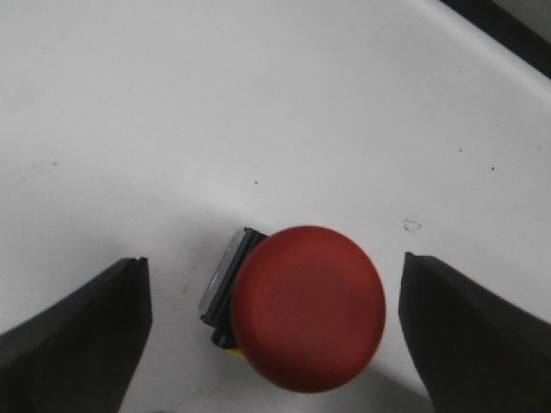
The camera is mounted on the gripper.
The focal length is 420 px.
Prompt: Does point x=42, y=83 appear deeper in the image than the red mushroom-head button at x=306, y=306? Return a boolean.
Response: True

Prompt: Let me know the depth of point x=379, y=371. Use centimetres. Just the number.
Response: 18.3

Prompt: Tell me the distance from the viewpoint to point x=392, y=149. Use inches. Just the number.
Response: 8.0

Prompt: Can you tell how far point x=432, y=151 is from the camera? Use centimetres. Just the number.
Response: 21.0

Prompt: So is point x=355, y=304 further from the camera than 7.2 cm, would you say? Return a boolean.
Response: True

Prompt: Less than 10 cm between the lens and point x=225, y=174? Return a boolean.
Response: False

